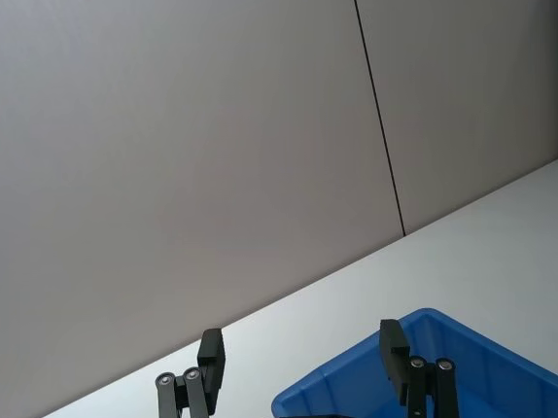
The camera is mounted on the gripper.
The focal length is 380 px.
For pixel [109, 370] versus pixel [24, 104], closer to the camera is pixel [24, 104].
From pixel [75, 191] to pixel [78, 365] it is 9.2 in.
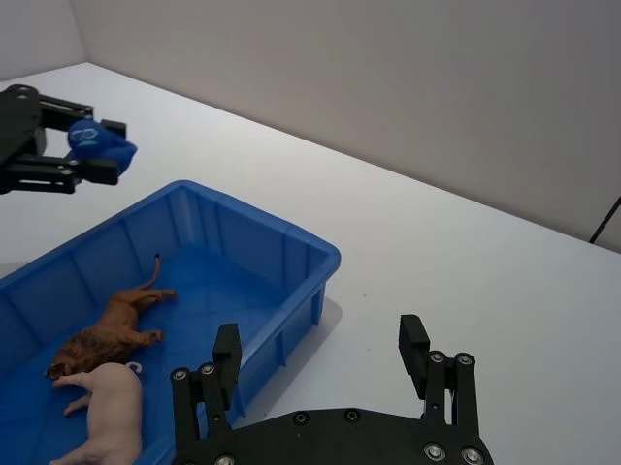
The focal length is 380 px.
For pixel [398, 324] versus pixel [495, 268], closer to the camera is pixel [398, 324].
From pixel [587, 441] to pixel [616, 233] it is 10.1 in.
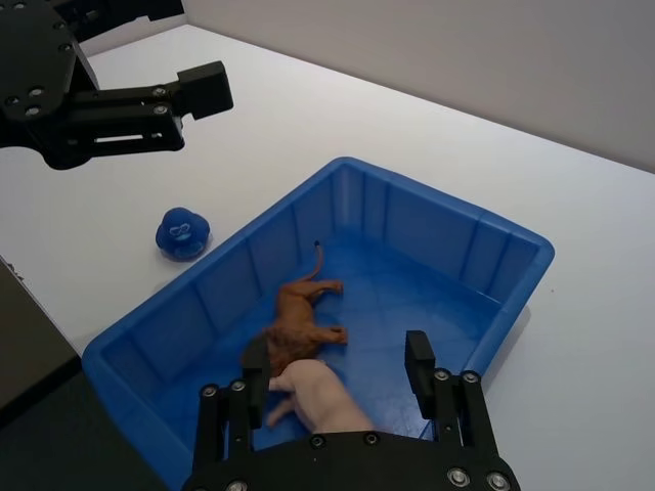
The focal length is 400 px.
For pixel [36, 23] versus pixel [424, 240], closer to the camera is pixel [36, 23].
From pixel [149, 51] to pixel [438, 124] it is 20.9 in.
